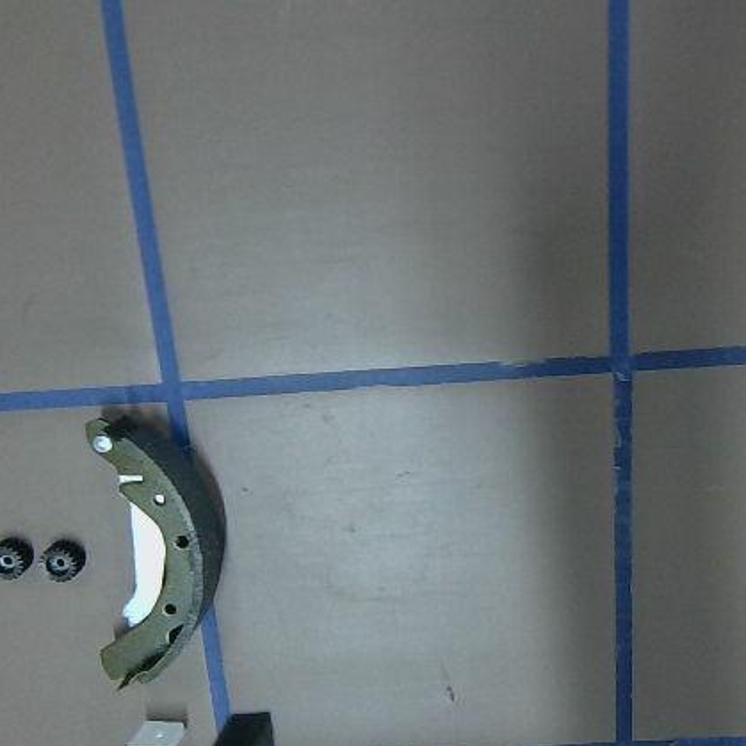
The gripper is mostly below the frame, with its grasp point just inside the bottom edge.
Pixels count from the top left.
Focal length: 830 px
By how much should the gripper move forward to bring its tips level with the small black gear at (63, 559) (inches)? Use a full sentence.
In the gripper's forward direction, the gap from the tips to the small black gear at (63, 559) measures 11.7 inches.
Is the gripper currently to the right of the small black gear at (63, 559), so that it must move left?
yes
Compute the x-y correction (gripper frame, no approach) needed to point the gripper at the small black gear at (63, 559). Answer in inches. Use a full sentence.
To center the small black gear at (63, 559) on the tool axis, the gripper moves 9.3 inches to the left and 1.9 inches down.
